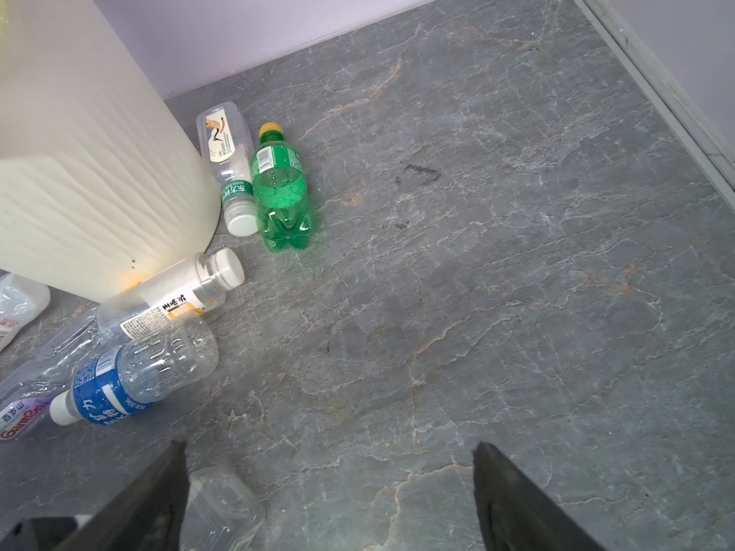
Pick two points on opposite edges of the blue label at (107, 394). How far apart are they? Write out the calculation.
Actual size ~ 5.9 cm
Endpoints: (92, 359), (118, 420)
Size in the image = sqrt((118 - 92)**2 + (420 - 359)**2) = 66 px
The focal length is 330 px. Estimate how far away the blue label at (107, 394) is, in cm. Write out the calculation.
Depth = focal length * actual size / size in the image = 330 * 5.9 / 66 = 29.5 cm
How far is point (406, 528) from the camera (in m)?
0.25
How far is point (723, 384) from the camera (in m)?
0.23
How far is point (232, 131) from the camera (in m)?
0.40
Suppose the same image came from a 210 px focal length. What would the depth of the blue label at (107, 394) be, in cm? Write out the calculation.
Depth = focal length * actual size / size in the image = 210 * 5.9 / 66 = 18.8 cm
